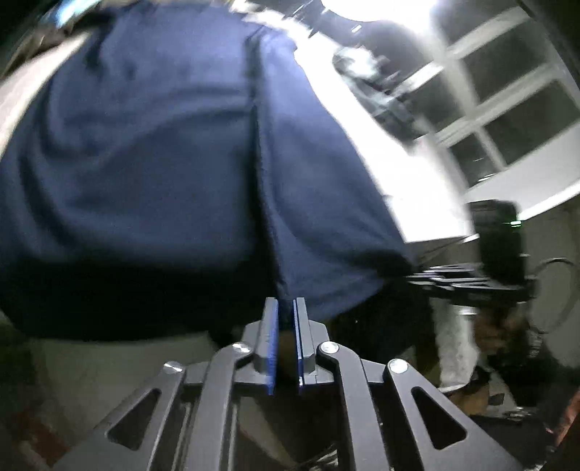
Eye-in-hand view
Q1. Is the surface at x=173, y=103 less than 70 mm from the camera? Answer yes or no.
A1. No

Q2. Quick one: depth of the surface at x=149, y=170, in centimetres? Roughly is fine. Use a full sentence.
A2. The range from the camera to the surface at x=149, y=170 is 12 cm.

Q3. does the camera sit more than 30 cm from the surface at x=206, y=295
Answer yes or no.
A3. No

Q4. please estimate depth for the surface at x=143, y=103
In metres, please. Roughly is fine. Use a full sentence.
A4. In camera coordinates, the surface at x=143, y=103 has a depth of 0.13 m.

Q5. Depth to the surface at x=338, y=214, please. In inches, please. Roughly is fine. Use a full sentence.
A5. Measured from the camera, the surface at x=338, y=214 is 7 in away.

